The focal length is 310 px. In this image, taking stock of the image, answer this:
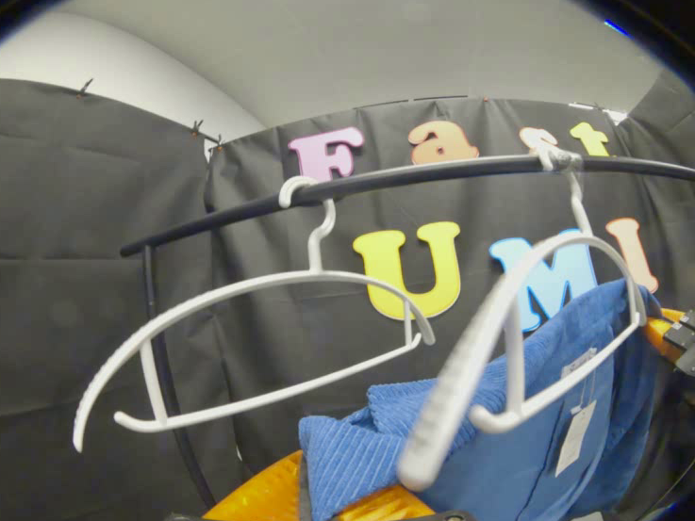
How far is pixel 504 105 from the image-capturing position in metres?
0.974

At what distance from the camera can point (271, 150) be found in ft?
3.693

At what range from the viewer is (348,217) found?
0.957 m

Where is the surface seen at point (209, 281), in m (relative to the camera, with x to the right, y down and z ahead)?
(-0.481, 0.074, 0.976)

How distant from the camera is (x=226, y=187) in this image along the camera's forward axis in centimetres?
110.9

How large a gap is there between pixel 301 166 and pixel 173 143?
55.2 centimetres

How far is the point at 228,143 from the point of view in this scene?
1190mm

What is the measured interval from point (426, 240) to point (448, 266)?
10.6 cm

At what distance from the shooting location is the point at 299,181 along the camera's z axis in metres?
0.243

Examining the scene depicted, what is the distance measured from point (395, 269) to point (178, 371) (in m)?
0.751

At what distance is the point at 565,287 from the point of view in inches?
26.32

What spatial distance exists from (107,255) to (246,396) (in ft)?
2.159

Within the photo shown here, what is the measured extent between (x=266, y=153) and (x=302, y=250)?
0.527m

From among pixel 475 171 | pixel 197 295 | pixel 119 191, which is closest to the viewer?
pixel 475 171

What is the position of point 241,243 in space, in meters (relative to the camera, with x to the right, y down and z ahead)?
(-0.365, -0.073, 1.003)

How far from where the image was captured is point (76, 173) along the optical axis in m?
0.570

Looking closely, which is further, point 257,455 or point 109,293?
point 257,455

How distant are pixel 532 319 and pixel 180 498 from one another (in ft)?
4.002

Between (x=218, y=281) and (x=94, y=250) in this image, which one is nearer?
(x=94, y=250)

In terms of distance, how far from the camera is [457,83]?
2077 millimetres

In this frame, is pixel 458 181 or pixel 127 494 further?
pixel 458 181

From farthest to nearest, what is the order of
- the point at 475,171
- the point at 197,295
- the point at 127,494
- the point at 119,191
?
the point at 197,295 > the point at 119,191 > the point at 127,494 > the point at 475,171

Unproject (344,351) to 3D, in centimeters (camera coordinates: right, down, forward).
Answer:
(-0.5, 28.9, 80.7)
